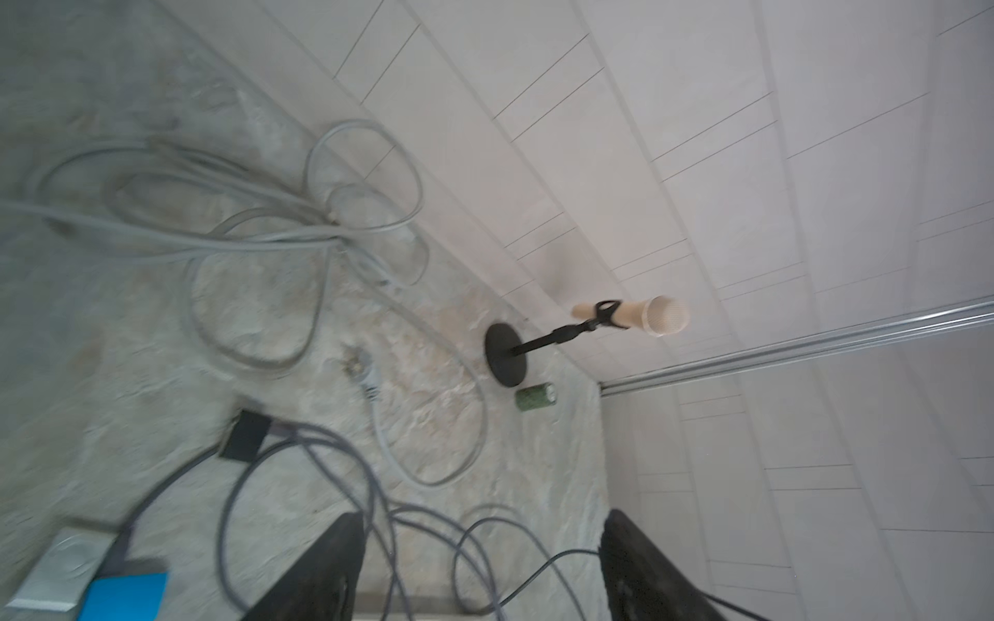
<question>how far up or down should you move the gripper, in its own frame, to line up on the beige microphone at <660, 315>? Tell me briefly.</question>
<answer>Shift 95 mm down.</answer>
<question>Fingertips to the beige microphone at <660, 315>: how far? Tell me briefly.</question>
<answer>About 404 mm.</answer>
